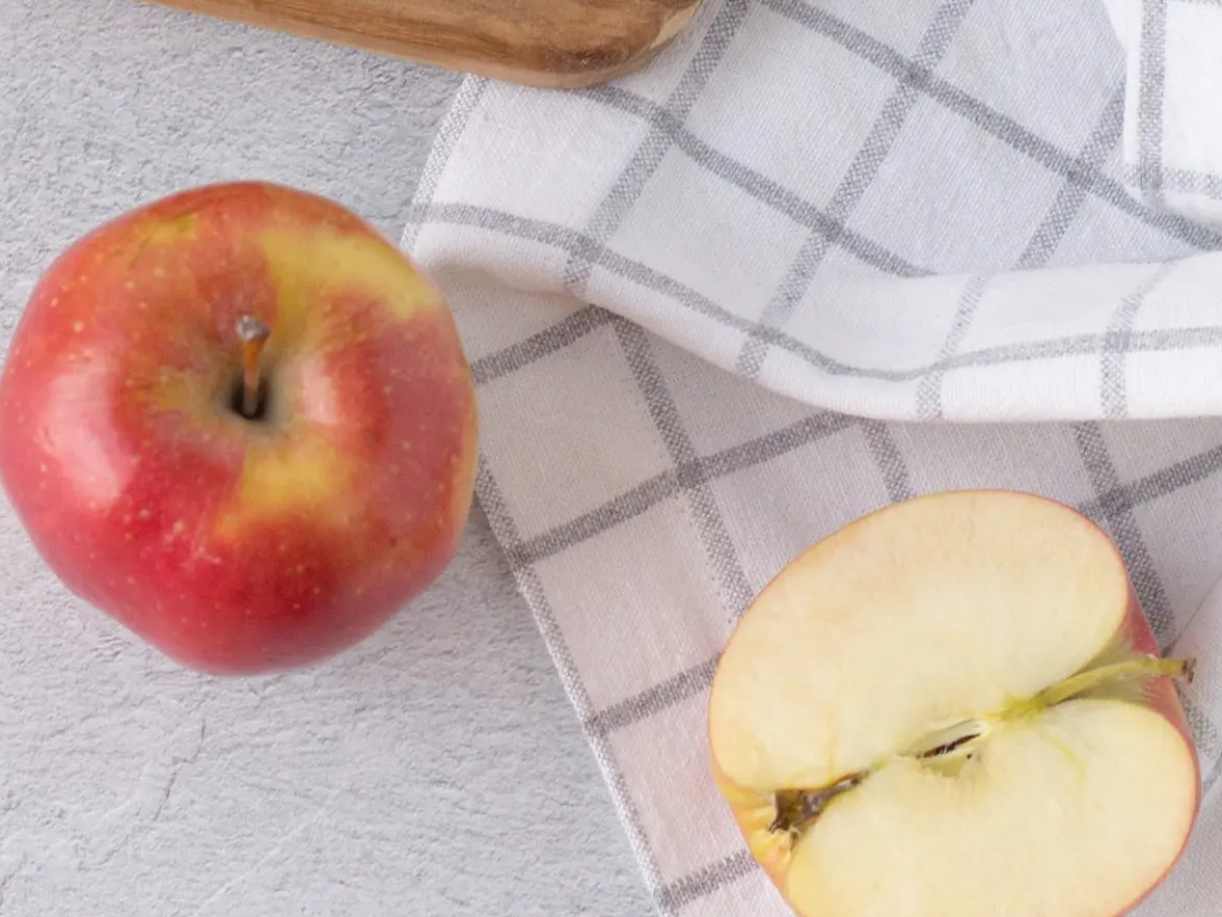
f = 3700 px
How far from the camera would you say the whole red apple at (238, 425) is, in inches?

21.1 in.

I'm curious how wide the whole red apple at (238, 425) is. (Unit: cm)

7.1 cm.

